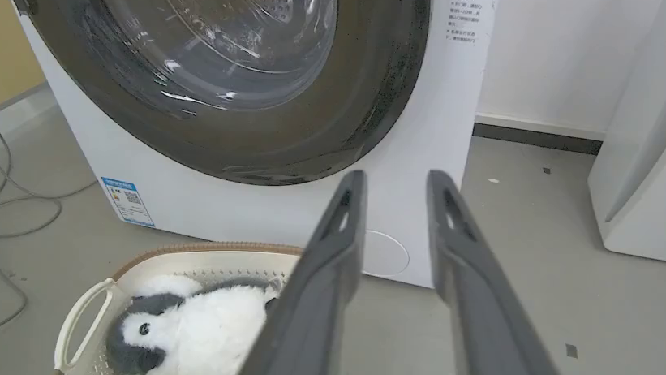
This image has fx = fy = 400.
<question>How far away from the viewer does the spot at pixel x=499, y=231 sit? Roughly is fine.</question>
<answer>~768mm</answer>
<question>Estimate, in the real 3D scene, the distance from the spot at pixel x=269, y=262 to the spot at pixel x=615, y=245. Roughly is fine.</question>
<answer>~621mm</answer>
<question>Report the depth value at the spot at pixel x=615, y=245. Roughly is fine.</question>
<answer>~684mm</answer>
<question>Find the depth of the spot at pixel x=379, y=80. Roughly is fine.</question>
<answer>~396mm</answer>
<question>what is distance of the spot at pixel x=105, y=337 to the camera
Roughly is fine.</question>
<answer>~542mm</answer>
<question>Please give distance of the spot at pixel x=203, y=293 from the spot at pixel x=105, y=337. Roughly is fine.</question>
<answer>~120mm</answer>
